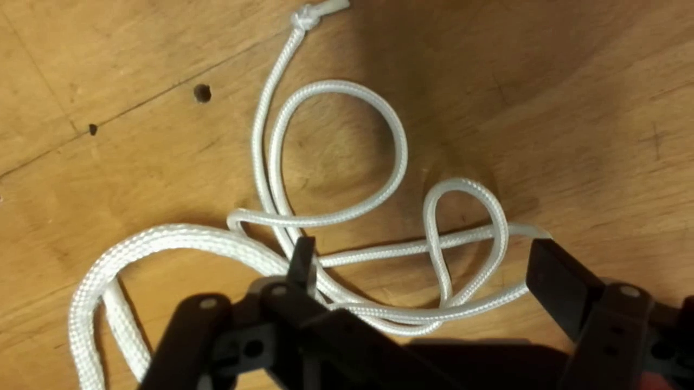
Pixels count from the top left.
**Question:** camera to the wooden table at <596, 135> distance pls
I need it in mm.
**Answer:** 188

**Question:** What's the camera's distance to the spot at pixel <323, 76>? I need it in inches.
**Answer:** 7.7

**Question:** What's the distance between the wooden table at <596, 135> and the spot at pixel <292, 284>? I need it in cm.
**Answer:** 16.0

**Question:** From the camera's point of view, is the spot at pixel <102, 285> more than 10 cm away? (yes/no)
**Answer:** yes

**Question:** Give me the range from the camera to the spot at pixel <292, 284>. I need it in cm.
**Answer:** 12.1

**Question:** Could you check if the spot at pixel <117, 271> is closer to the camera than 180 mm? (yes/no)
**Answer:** no

